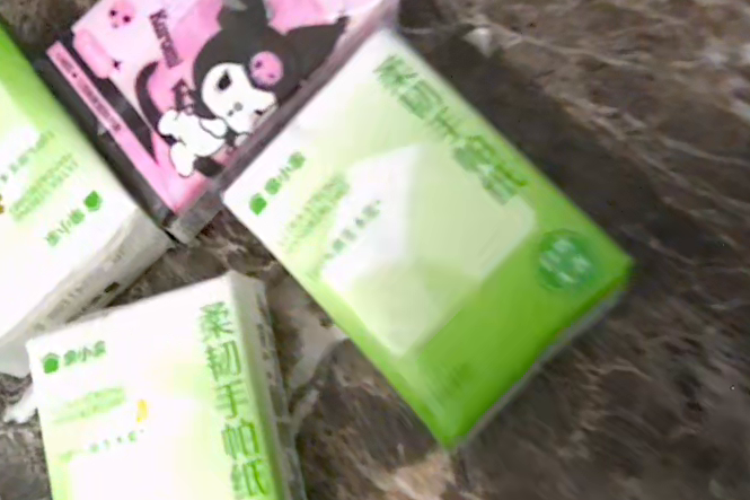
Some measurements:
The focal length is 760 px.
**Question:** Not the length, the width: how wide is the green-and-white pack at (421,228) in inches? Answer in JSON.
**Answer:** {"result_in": 1.9}

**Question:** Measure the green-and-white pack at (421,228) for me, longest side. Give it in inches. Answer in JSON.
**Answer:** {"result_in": 2.8}

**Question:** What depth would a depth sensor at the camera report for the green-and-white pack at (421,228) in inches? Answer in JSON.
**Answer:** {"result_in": 6.2}

